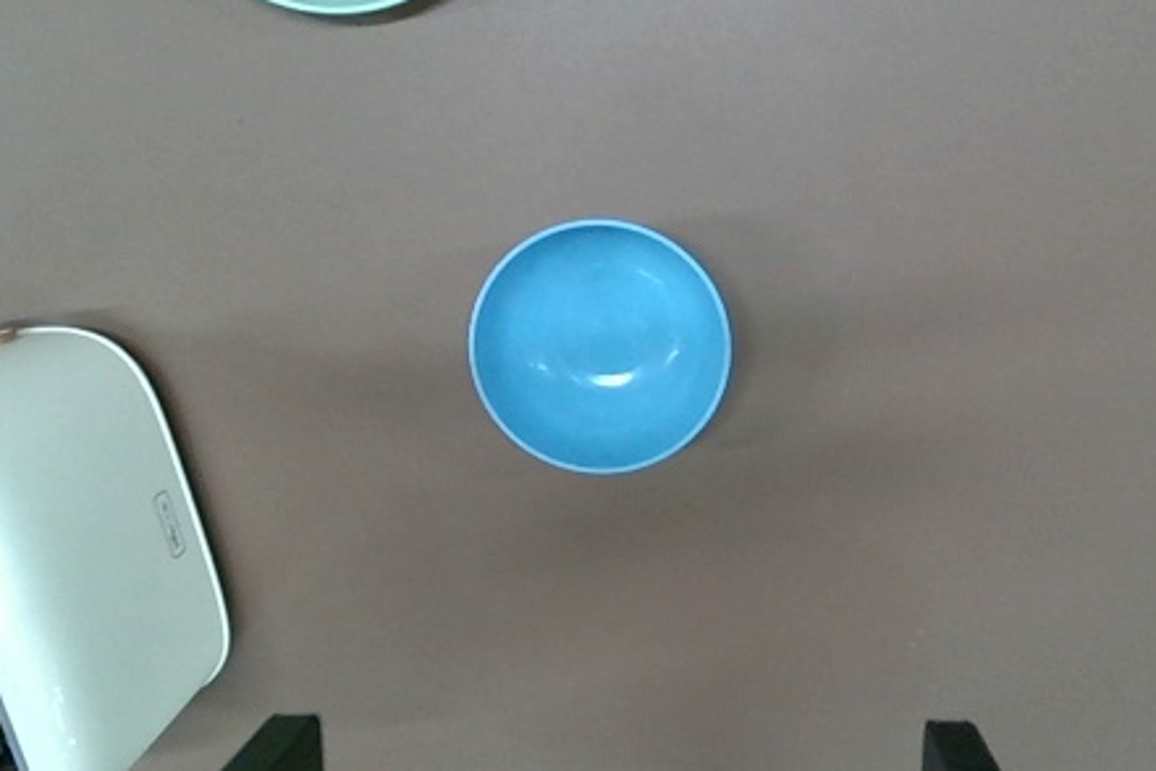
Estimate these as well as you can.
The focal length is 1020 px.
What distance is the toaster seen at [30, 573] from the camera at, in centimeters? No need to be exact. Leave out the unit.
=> 45
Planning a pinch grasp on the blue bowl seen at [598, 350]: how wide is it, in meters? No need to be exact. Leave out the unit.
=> 0.14
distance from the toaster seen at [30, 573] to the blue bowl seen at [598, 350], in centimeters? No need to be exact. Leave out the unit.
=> 29
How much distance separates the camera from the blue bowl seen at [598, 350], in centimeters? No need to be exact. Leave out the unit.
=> 57
